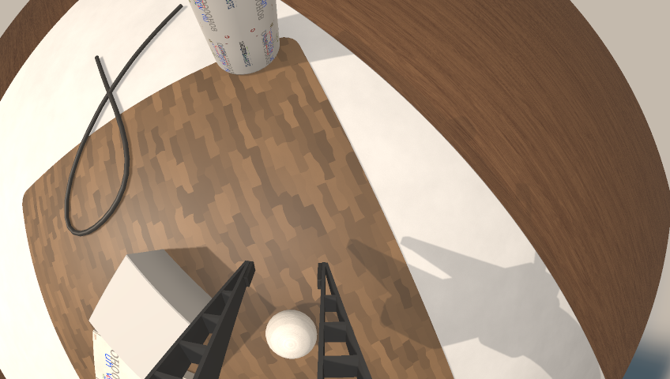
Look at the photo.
viewer distance to the ball at (291, 334) ... 16.5 cm
viewer distance to the box at (147, 309) ... 13.5 cm
viewer distance to the can at (239, 32) ... 16.4 cm
viewer distance to the point at (566, 153) ... 139.2 cm
viewer distance to the point at (449, 365) ... 21.3 cm
viewer distance to the point at (103, 161) ... 19.7 cm
